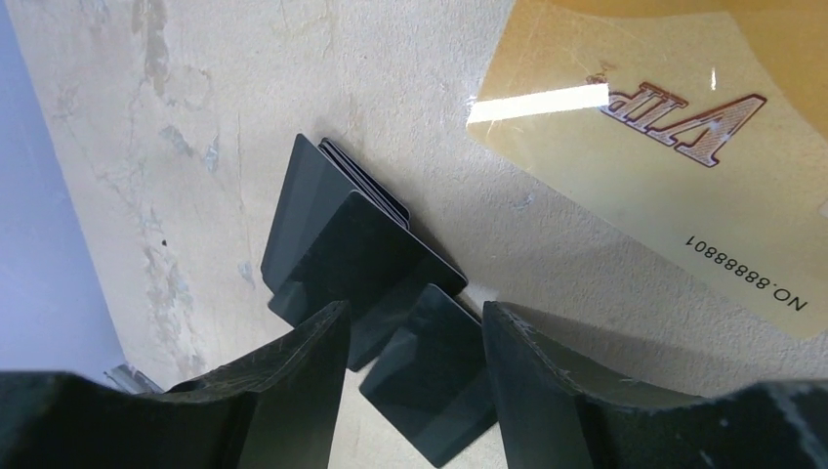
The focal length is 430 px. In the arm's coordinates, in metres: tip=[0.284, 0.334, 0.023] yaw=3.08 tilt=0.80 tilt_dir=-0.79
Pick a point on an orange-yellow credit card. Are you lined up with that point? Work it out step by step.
Orange-yellow credit card: at (650, 103)
Spot straight below the gripper: (436, 302)
Offset right in the image ≈ 0.064 m
Offset up in the image ≈ 0.071 m
Image right, in the arm's axes = (cos(yaw), sin(yaw)) = (cos(3.08), sin(3.08)) = (-0.998, 0.062)
Image up, in the arm's axes = (-sin(yaw), cos(yaw)) = (-0.062, -0.998)
Move = offset right × image right + offset up × image up = 0.064 × (-0.998, 0.062) + 0.071 × (-0.062, -0.998) = (-0.068, -0.067) m
New position = tip + move = (0.284, 0.334) + (-0.068, -0.067) = (0.216, 0.267) m
Length of the move = √((-0.068)² + (-0.067)²) = 0.095 m
Lined up (within 0.02 m)? 0.095 ≥ 0.02, so no
